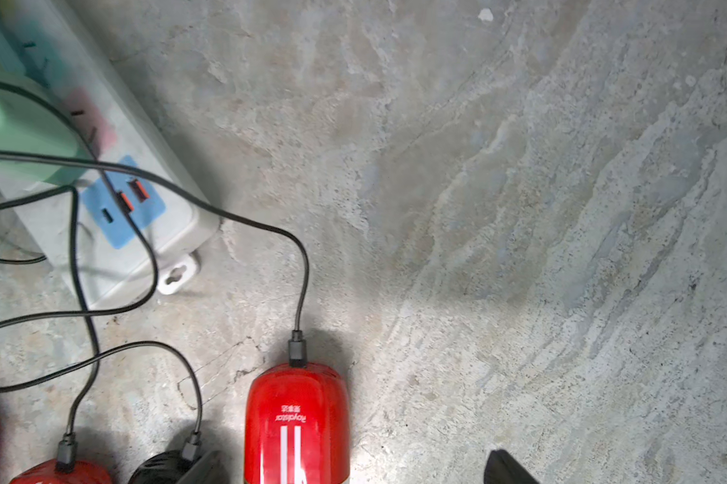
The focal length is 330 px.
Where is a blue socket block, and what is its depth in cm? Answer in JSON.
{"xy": [142, 202], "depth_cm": 17.2}
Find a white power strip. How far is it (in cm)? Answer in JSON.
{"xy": [67, 57], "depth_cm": 17.2}
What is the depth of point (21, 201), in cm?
16.9
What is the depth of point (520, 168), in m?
0.199
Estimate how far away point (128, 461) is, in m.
0.201
